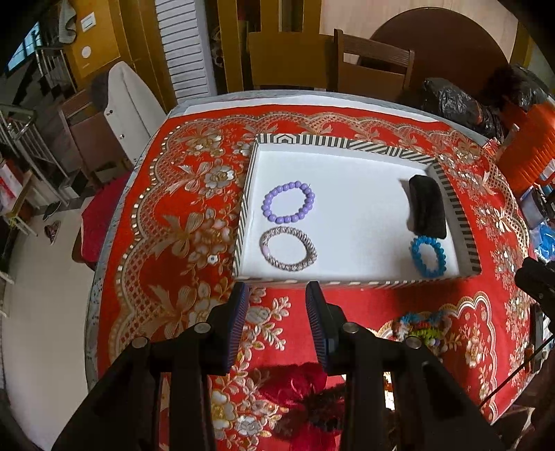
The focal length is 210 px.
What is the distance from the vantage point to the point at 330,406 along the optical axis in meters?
0.14

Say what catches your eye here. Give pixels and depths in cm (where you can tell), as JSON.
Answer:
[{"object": "silver woven bracelet", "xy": [288, 248]}, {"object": "black cushion", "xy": [426, 206], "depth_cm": 25.3}, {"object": "purple bead bracelet", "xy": [288, 203]}, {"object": "blue bead bracelet", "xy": [427, 257]}]

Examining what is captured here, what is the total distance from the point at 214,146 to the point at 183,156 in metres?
0.06

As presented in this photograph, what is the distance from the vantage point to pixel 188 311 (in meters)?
0.21

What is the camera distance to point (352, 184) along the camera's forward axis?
0.980 ft

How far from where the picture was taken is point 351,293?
0.22 meters

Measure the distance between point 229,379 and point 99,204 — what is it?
3.124 feet

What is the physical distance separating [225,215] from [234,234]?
32 millimetres

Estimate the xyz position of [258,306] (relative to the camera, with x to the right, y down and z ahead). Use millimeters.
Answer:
(-21, 78, 217)

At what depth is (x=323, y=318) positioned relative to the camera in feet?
0.28

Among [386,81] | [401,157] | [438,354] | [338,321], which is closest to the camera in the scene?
[338,321]

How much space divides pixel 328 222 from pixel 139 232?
26.4 centimetres

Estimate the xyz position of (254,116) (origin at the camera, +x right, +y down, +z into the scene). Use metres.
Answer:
(-0.050, -0.245, 0.400)

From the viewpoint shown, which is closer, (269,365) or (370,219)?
(269,365)

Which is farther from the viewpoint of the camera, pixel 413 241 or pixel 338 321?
pixel 413 241

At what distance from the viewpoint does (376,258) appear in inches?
9.48

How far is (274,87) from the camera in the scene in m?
0.81

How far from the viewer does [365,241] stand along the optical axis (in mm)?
253
